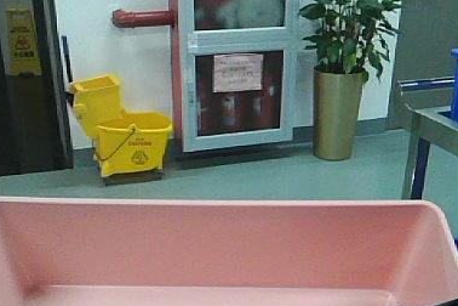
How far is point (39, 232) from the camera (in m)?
0.434
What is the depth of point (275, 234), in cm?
44.1
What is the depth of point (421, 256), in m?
0.443
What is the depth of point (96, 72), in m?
3.294
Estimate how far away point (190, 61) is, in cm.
319.6
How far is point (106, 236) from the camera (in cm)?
43.8
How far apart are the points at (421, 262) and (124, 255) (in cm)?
22.4
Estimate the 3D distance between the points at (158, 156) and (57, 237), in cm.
286.1
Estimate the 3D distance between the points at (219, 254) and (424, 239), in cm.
15.3
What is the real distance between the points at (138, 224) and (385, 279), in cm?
20.2
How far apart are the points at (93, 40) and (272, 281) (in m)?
3.085
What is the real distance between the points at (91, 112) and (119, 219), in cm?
278.6
